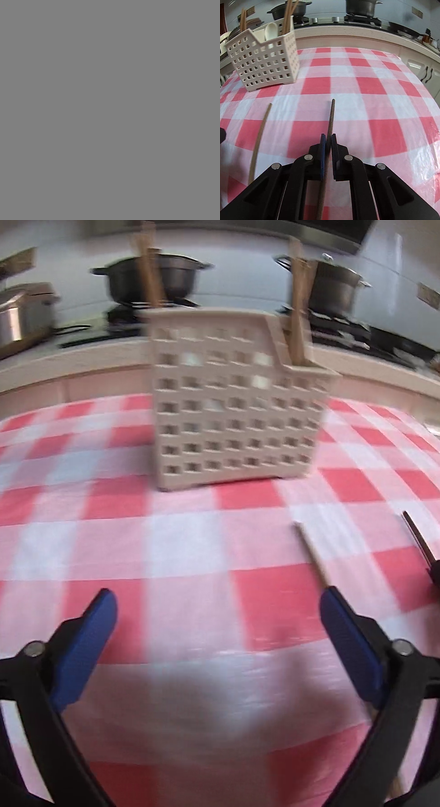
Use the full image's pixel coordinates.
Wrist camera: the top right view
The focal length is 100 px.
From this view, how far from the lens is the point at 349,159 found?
0.075 meters

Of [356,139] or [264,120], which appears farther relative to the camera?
[264,120]

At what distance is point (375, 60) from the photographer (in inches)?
11.61

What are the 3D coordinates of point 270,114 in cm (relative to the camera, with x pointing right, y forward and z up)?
(-10.4, 16.3, -0.7)

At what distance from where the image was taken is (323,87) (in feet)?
0.665

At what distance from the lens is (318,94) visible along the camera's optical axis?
0.619ft

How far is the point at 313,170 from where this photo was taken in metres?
0.068

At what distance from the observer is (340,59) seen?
0.290m

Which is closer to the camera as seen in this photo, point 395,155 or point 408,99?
point 395,155

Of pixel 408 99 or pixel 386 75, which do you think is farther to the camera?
pixel 386 75

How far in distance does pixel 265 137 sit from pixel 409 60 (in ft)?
2.221

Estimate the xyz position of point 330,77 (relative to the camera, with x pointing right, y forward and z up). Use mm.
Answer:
(3, 224, 72)

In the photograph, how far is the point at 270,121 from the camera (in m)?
0.153

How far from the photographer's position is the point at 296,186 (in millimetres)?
47

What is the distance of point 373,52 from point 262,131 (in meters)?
0.449

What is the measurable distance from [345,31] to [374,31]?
0.388 ft

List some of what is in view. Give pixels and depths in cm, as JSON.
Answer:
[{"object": "dark chopstick", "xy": [330, 118], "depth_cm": 15.0}, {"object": "white spoon", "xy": [270, 33], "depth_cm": 16.4}]

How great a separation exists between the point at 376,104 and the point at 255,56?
0.247 metres
